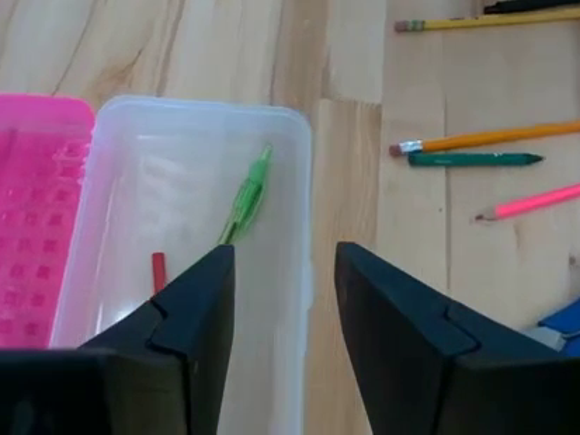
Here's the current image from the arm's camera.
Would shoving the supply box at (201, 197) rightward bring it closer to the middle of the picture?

Yes.

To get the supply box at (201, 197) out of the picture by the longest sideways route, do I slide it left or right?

Right.

